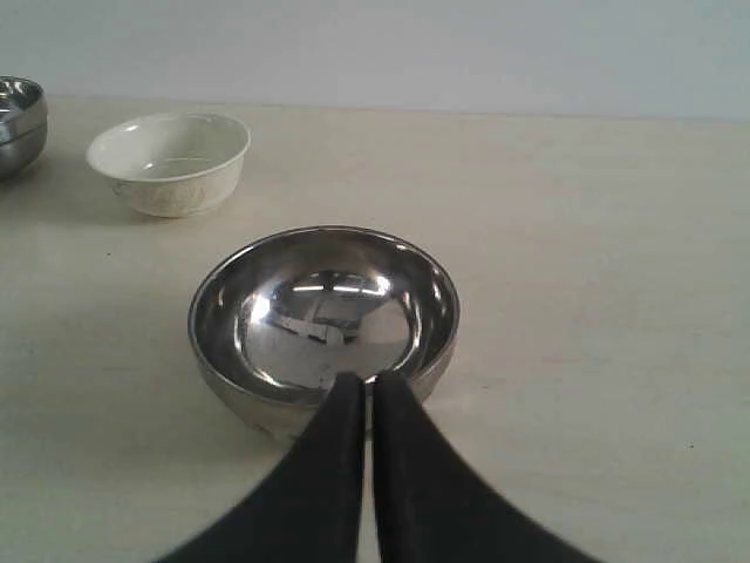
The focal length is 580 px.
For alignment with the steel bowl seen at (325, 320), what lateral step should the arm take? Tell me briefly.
Roughly 0.026 meters to the left.
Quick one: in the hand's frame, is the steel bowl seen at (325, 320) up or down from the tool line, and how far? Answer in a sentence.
Shift 0.086 meters down.
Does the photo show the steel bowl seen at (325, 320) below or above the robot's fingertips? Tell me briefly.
The steel bowl seen at (325, 320) appears above the robot's fingertips in the photo.
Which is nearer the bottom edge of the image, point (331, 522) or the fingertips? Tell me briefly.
Point (331, 522) is nearer the bottom of the image than the fingertips.
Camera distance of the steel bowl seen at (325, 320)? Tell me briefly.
0.349 meters, roughly.
